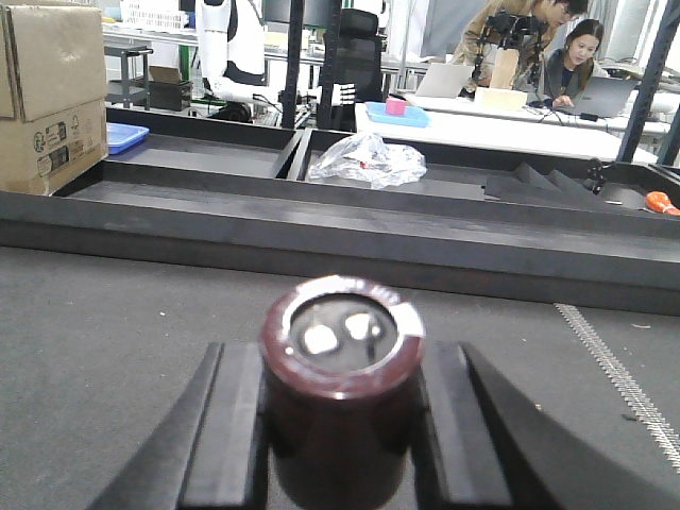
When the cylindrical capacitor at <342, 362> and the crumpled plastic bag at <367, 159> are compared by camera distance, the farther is the crumpled plastic bag.
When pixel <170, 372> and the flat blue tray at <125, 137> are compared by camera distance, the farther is the flat blue tray at <125, 137>.
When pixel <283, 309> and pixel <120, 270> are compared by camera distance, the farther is pixel <120, 270>.
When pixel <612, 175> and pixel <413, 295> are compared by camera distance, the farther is pixel <612, 175>.
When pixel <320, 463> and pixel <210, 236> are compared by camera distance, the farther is pixel <210, 236>.
